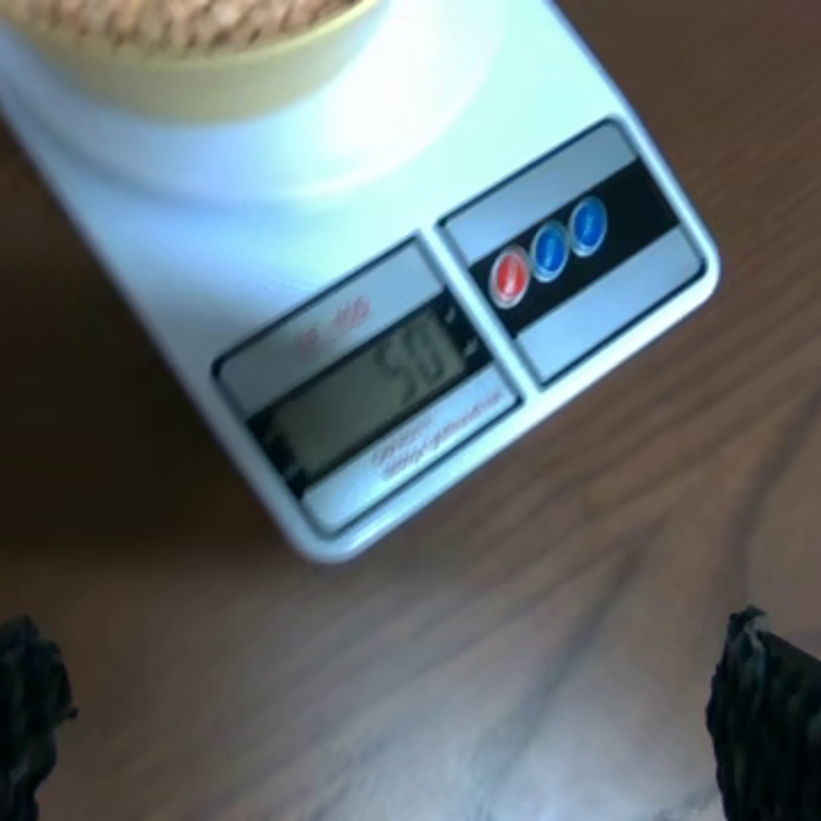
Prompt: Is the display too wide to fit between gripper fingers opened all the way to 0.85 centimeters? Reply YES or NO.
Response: YES

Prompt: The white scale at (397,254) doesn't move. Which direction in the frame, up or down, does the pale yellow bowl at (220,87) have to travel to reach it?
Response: down

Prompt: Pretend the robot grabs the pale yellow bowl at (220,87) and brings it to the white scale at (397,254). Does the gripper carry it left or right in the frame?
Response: right

